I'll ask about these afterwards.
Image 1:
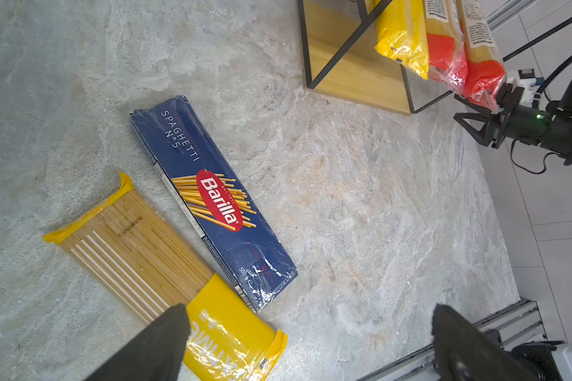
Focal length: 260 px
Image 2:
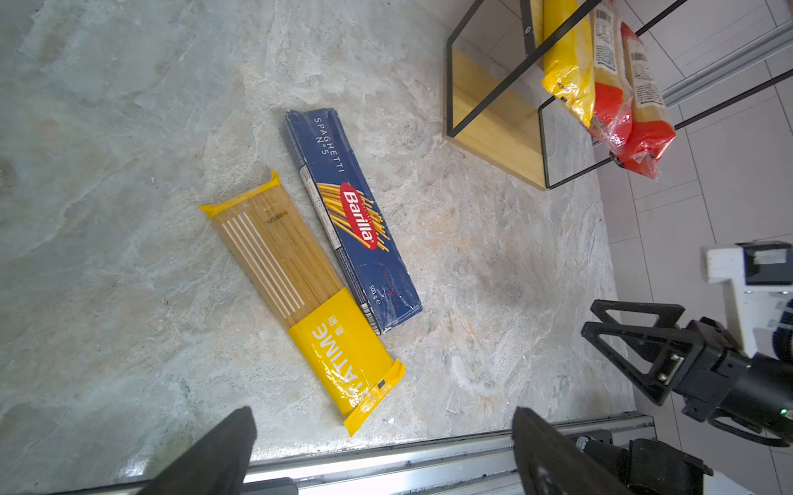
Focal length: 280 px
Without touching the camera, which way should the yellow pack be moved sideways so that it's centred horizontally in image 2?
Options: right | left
right
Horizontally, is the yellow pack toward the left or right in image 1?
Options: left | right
right
